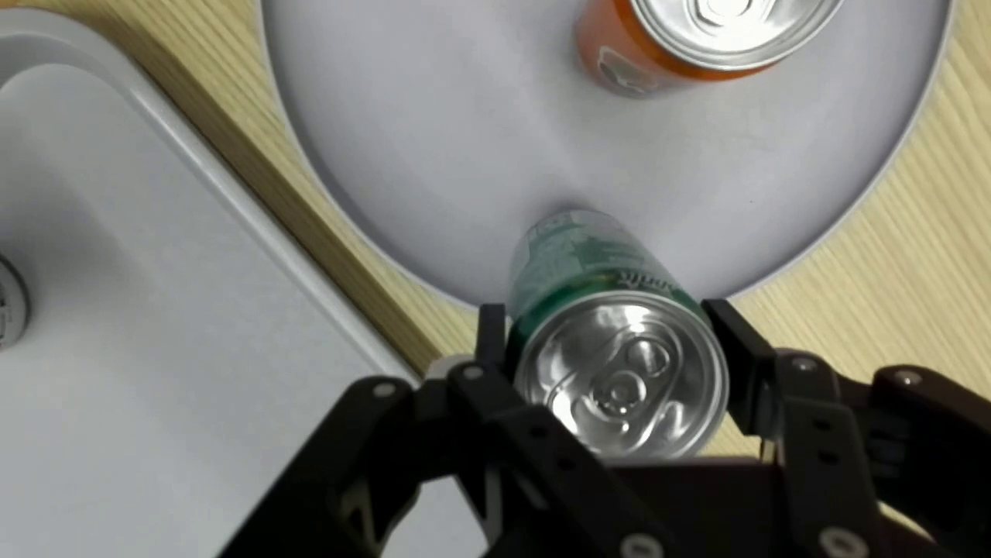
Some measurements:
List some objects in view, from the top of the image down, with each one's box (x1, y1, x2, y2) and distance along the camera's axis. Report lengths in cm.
round gray plate: [259, 0, 953, 305]; 24.3 cm
gray plastic tray: [0, 9, 481, 558]; 27.3 cm
silver can: [0, 257, 29, 350]; 25.9 cm

